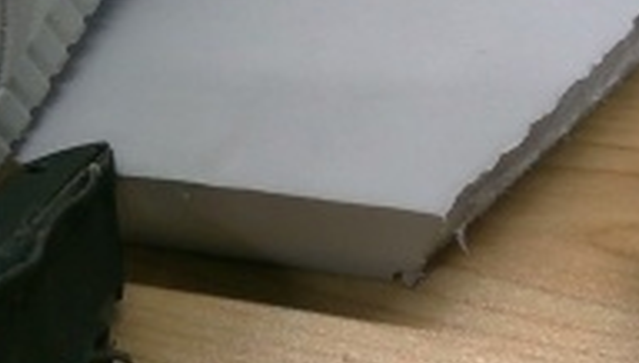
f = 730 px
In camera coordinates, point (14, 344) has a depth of 66 millimeters.
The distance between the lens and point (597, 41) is 106 millimeters.
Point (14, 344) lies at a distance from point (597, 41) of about 87 millimeters.
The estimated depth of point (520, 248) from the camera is 108 millimeters.
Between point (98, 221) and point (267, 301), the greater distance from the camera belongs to point (267, 301).
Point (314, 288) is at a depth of 107 millimeters.
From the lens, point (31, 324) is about 69 millimeters away.
